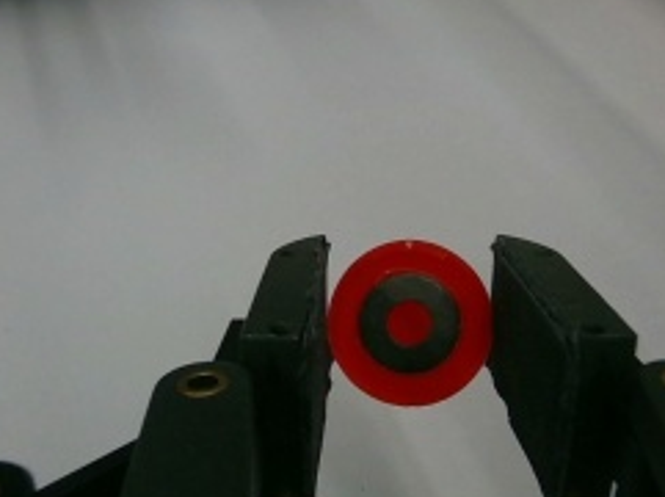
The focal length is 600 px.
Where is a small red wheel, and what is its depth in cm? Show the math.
Pixel: (412, 307)
Endpoints: (409, 241), (409, 404)
Span in pixels = 404 - 241 = 163 px
Actual span ≈ 2.5 cm
Depth = focal length * actual span / span in pixels = 600 * 2.5 / 163 = 9.2 cm
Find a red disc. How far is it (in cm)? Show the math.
Pixel: (407, 255)
Endpoints: (409, 241), (409, 404)
Span in pixels = 404 - 241 = 163 px
Actual span ≈ 2.5 cm
Depth = focal length * actual span / span in pixels = 600 * 2.5 / 163 = 9.2 cm
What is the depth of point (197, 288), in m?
0.19
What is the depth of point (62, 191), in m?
0.21
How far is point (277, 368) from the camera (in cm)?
7.4
